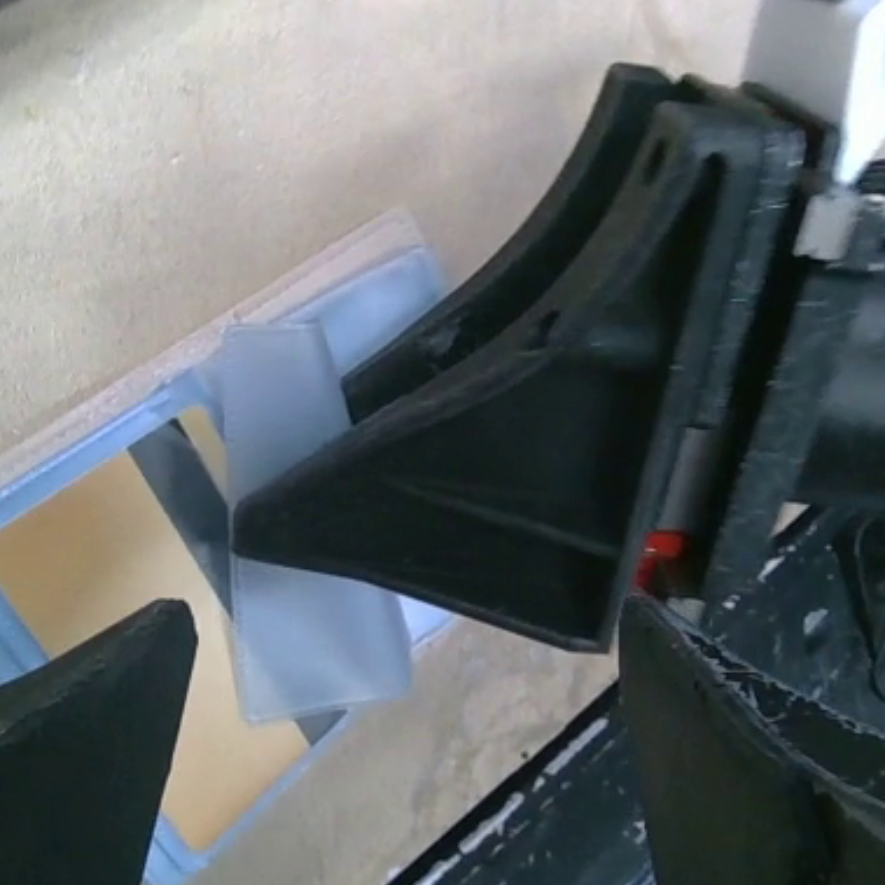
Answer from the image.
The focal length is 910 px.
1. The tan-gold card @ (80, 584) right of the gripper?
no
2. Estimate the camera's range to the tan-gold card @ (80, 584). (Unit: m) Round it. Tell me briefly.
Somewhere near 0.19 meters.
